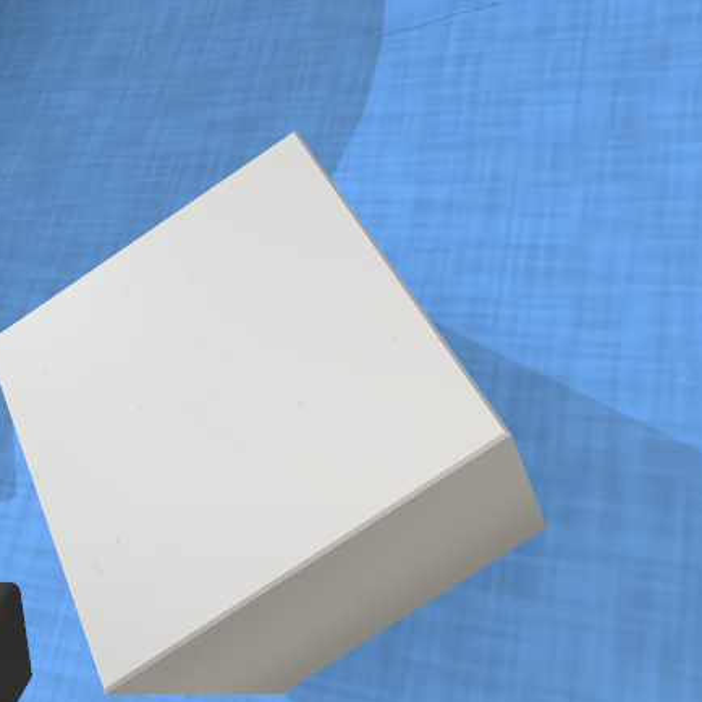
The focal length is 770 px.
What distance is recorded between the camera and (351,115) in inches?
7.50

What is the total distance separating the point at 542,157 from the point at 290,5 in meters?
0.088

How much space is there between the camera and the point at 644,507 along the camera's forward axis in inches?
5.32

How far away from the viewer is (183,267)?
0.113 metres

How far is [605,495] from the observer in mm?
138

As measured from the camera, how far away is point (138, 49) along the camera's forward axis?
22.4cm

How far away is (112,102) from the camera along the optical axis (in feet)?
0.718

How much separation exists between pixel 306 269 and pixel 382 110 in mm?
95

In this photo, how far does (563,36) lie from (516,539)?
0.116 m

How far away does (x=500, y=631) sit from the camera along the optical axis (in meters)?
0.134

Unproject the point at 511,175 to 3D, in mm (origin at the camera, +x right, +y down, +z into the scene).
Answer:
(35, -38, 170)

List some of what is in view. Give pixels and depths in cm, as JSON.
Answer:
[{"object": "block", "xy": [254, 440], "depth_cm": 9.8}]

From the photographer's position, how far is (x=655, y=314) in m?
0.148

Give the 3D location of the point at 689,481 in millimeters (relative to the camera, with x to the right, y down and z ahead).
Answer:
(59, 23, 135)

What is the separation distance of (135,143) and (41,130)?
0.034m
